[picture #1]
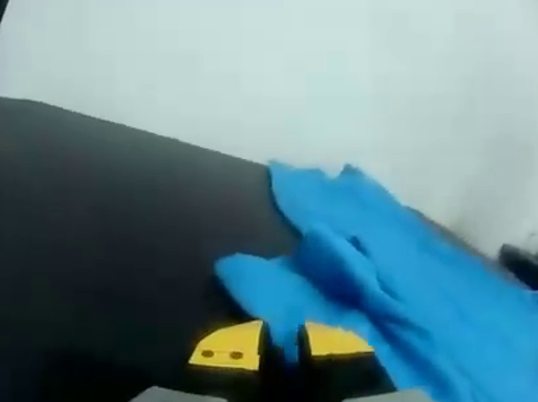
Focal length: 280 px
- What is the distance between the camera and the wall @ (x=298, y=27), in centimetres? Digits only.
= 47.4
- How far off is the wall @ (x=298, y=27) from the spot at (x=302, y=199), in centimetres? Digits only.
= 35.0
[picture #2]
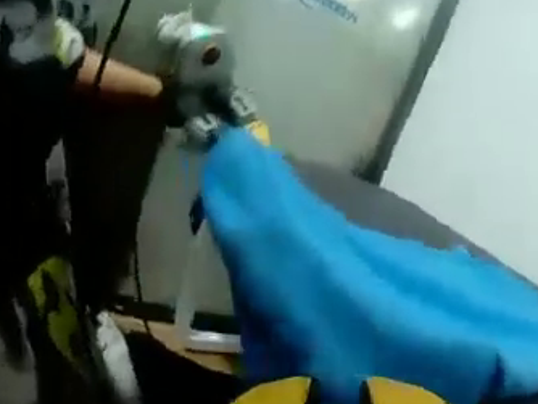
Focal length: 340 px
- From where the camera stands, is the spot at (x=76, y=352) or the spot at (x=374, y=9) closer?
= spot at (x=76, y=352)
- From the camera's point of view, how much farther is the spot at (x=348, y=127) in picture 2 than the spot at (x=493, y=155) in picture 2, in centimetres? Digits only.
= 40.9
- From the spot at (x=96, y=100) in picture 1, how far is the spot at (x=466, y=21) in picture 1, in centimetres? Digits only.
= 92.2
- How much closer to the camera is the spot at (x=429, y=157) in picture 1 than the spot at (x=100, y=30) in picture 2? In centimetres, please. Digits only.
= 24.0
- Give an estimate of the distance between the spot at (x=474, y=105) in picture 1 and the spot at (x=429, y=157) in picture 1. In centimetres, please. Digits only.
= 22.4
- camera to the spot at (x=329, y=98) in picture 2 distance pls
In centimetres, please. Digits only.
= 114.2
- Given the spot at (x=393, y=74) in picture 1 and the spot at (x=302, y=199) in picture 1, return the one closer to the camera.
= spot at (x=302, y=199) in picture 1
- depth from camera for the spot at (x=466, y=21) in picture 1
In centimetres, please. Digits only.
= 49.3
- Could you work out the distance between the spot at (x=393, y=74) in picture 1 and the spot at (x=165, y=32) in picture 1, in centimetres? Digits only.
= 49.4
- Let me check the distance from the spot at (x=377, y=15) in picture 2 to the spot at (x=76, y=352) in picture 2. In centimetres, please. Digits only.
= 125.5
